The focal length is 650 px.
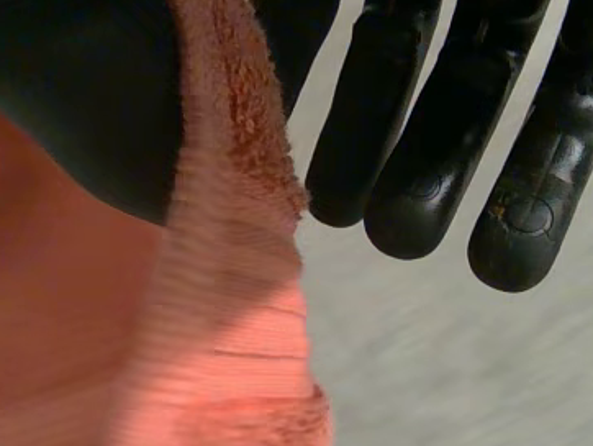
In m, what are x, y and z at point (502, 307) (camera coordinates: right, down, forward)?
(0.191, 0.078, 0.590)

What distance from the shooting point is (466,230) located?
0.59 metres

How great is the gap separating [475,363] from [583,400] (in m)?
0.11

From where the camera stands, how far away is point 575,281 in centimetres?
58.5

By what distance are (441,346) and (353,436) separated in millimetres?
120

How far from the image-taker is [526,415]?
1.921 feet

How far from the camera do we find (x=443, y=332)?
0.59 metres

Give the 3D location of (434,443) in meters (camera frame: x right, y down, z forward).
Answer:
(0.131, 0.208, 0.593)

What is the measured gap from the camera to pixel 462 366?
59.2cm

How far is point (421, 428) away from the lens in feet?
1.95

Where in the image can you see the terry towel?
(205,427)

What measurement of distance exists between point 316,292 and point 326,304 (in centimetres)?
1.4

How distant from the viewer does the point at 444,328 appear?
1.952ft

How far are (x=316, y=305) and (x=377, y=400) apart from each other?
107 millimetres

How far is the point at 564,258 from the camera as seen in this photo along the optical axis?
58.6 cm
